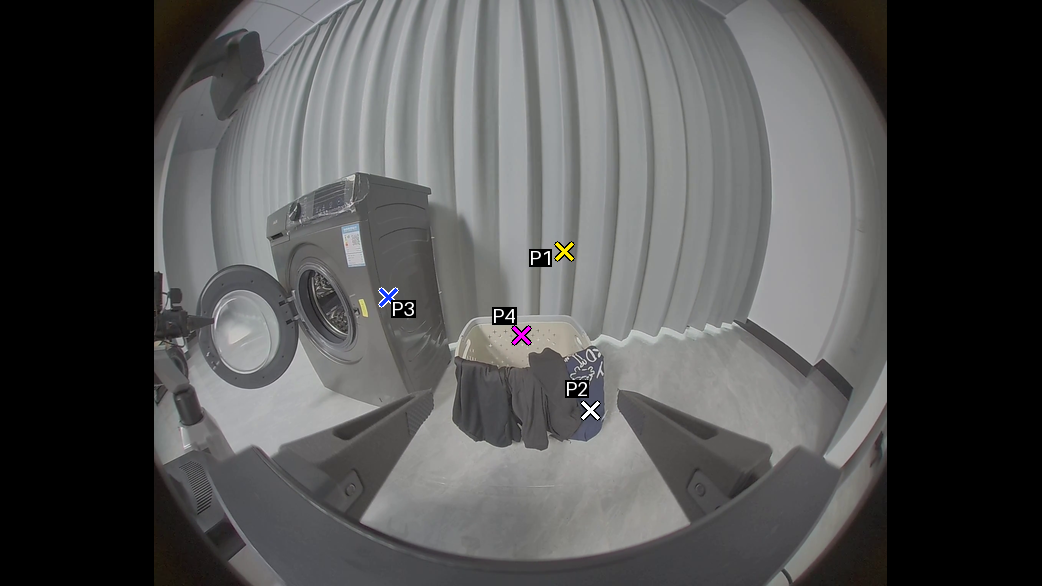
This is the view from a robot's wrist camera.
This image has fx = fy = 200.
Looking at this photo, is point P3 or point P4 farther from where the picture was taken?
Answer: point P4
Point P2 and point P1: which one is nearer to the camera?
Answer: point P2
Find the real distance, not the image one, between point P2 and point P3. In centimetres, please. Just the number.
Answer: 66
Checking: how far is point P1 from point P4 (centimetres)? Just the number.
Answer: 45
